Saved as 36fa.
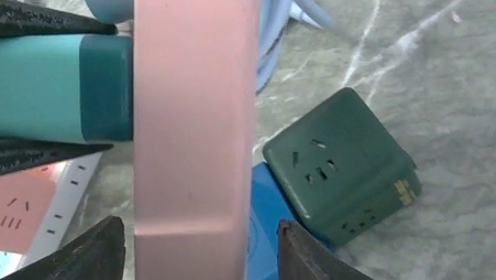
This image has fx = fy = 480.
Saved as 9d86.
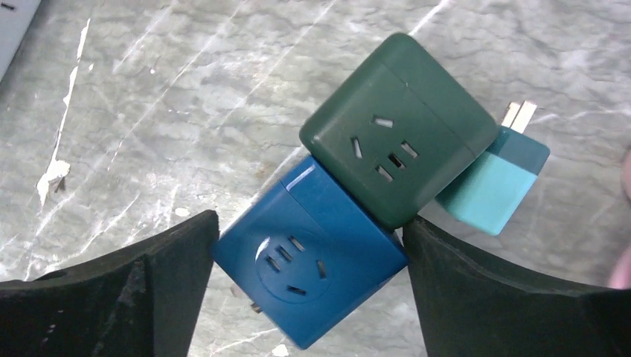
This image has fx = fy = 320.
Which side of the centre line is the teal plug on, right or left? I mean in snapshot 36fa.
left
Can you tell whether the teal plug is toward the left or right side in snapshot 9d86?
right
